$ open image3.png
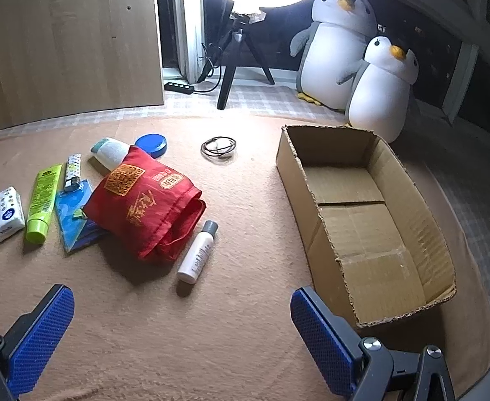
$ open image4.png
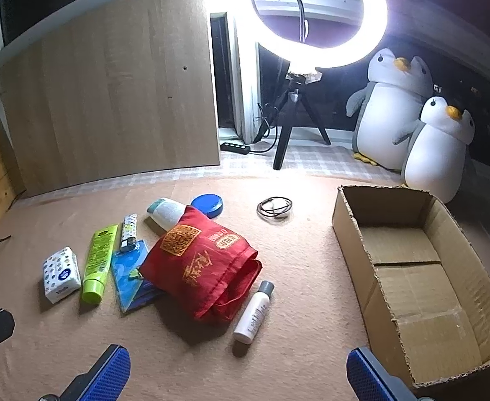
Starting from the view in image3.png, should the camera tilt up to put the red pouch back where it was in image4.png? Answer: yes
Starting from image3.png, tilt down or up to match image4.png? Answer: up
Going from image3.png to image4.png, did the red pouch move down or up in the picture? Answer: down
